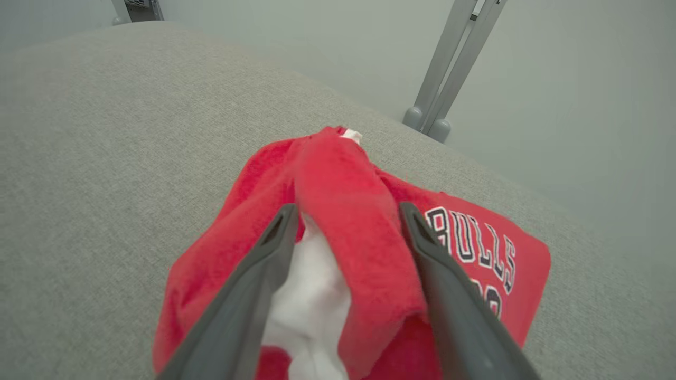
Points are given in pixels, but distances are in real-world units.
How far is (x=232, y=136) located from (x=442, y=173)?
0.229m

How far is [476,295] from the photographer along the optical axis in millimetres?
67

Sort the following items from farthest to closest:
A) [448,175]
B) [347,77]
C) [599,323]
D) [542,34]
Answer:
1. [347,77]
2. [542,34]
3. [448,175]
4. [599,323]

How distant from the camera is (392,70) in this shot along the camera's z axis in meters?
0.577

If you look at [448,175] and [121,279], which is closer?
[121,279]

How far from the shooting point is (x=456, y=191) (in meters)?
0.276

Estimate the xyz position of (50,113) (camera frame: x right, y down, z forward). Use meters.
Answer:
(-0.283, -0.076, 0.240)

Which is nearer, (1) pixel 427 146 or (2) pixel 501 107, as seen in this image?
(1) pixel 427 146

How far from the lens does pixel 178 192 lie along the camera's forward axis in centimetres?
20.5

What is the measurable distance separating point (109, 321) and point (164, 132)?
168 millimetres

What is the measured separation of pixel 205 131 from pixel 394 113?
47.8 cm

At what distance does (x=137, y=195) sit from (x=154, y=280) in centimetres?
7.5

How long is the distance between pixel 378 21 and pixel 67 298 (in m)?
0.616

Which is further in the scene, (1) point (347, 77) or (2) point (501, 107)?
(1) point (347, 77)

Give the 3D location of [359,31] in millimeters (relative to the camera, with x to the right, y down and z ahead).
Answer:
(46, -346, 564)

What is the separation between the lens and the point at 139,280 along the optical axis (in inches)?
6.32

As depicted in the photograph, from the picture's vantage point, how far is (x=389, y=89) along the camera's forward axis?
607mm

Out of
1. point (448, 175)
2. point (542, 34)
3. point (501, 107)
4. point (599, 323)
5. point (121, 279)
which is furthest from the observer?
point (501, 107)

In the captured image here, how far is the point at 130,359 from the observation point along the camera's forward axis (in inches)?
5.34

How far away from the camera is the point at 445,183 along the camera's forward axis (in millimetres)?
281

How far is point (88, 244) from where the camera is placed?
6.67 inches

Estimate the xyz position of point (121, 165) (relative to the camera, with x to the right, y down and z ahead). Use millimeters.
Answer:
(-182, -20, 213)

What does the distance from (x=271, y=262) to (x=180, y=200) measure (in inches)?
6.19
